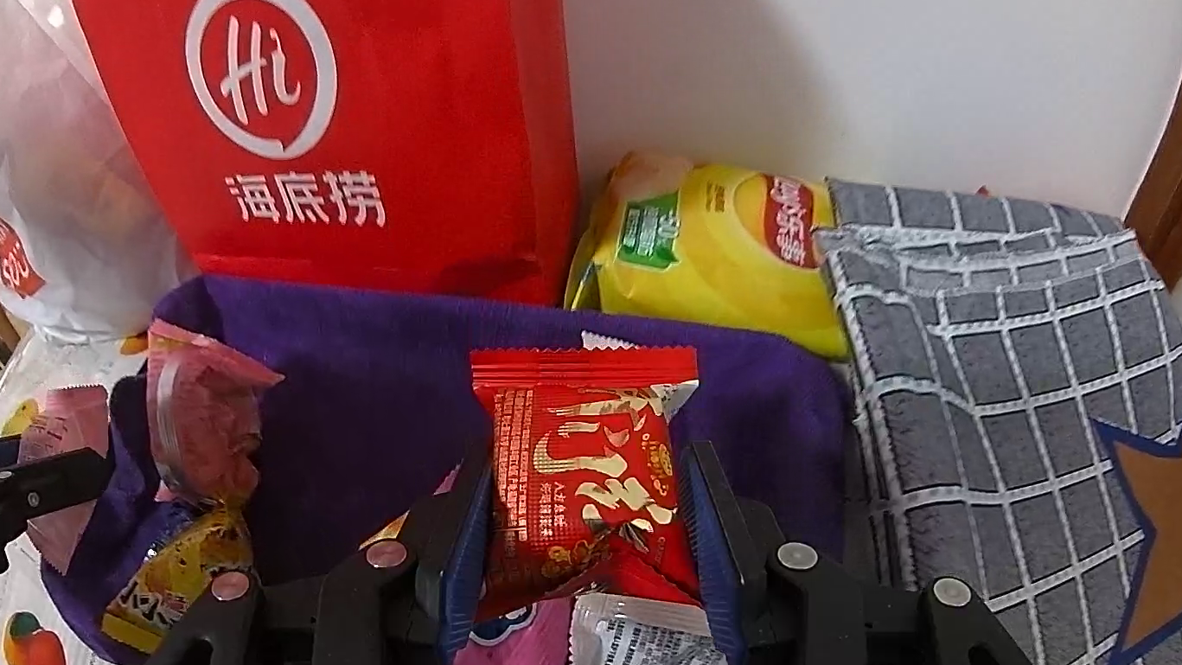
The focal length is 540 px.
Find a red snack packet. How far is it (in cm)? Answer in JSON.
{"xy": [583, 450], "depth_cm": 10.3}
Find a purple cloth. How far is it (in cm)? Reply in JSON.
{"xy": [372, 415], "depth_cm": 23.4}
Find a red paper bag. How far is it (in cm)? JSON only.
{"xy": [319, 1], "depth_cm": 14.2}
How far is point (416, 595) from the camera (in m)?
0.069
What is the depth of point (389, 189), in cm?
20.1
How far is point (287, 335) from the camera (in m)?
0.257
